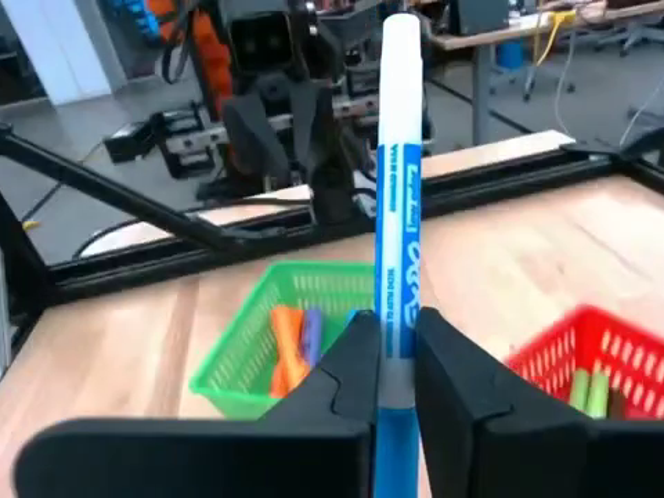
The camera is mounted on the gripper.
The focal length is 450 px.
the spot at (x=368, y=321)/the spot at (x=43, y=148) closer to camera: the spot at (x=368, y=321)
Distance (the blue-and-white marker at (x=400, y=208), the spot at (x=18, y=74)): 549 centimetres
the blue barrel at (x=394, y=332) distance to camera: 9 centimetres
the blue barrel at (x=394, y=332) → the spot at (x=388, y=184) length: 3 centimetres
closest between the spot at (x=18, y=74) and the blue-and-white marker at (x=400, y=208): the blue-and-white marker at (x=400, y=208)
front-most of the spot at (x=641, y=231), the spot at (x=126, y=53): the spot at (x=641, y=231)
relative depth the spot at (x=338, y=179) wrt the spot at (x=388, y=184): 39 centimetres
